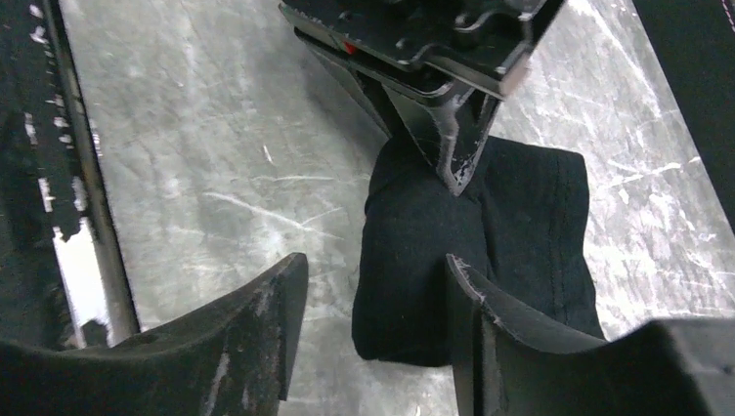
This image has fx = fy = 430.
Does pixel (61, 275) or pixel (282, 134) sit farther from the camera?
pixel (282, 134)
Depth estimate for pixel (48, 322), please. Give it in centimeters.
roughly 13.6 cm
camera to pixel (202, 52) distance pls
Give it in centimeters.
roughly 16.6 cm
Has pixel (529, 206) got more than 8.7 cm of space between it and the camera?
yes
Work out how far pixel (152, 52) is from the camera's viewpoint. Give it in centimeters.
roughly 15.9 cm
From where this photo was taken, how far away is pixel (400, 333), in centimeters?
roughly 14.9 cm
